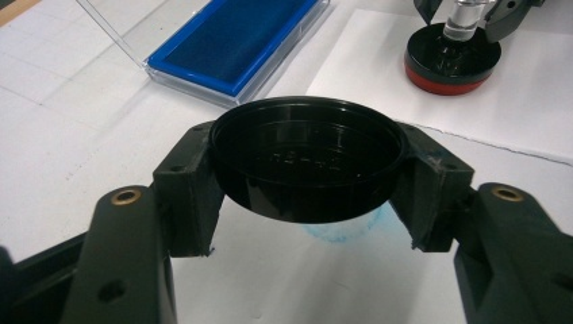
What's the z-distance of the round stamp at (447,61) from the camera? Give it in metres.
Close to 0.169 metres.
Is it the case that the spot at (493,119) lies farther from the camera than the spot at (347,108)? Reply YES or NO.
YES
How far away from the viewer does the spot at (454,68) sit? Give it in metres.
0.167 metres.
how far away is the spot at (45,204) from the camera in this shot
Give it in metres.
The depth is 0.176 metres.
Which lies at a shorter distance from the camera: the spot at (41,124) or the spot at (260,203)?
The spot at (260,203).
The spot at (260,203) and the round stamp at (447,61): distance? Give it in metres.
Best guess: 0.161 metres.
